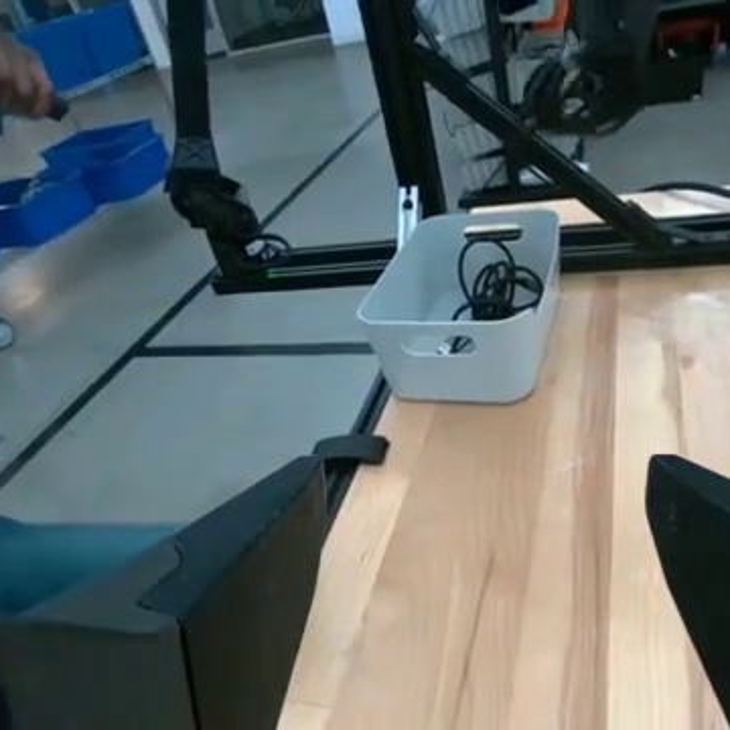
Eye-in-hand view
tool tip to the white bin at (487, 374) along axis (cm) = 36.8
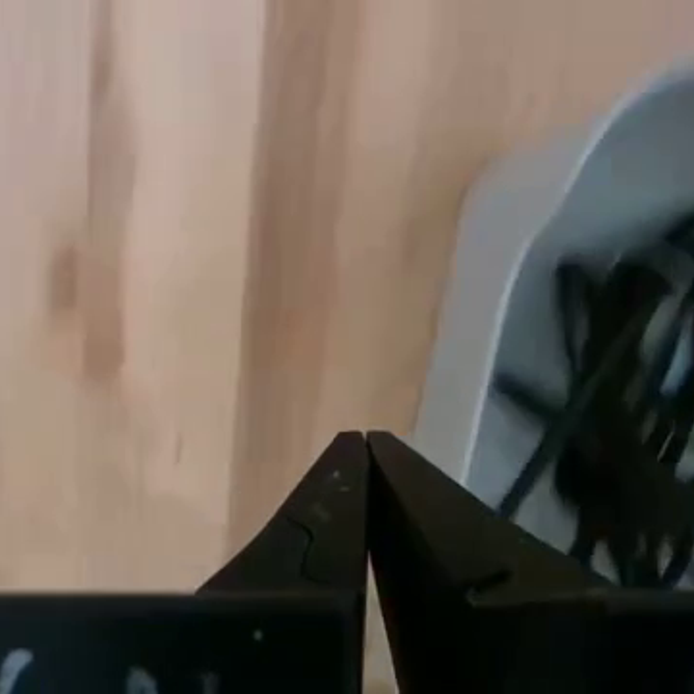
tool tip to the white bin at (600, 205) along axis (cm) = 9.8
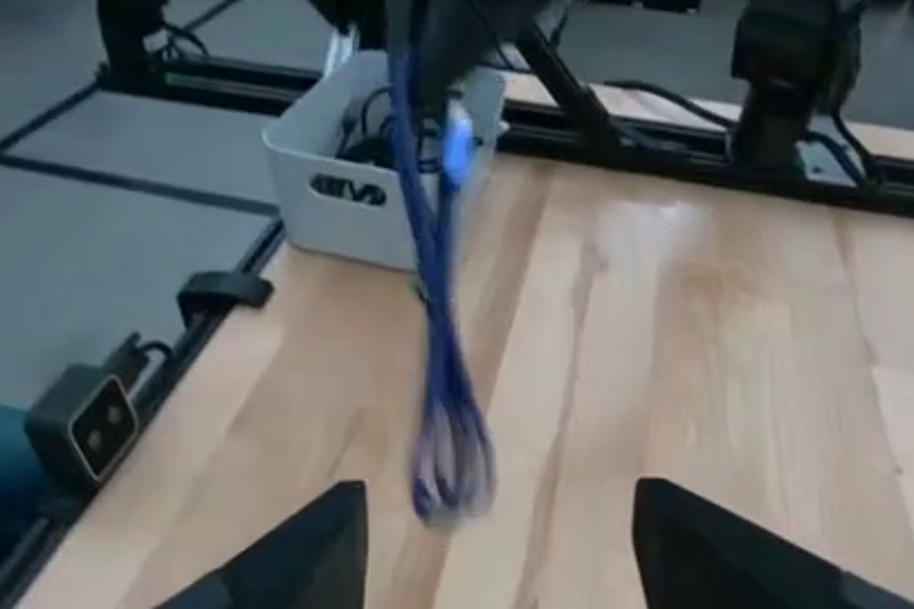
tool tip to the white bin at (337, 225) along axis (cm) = 42.3
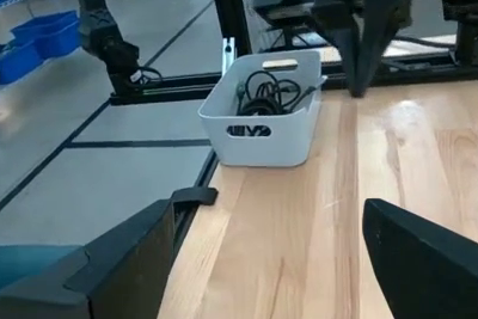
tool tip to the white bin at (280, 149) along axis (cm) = 34.9
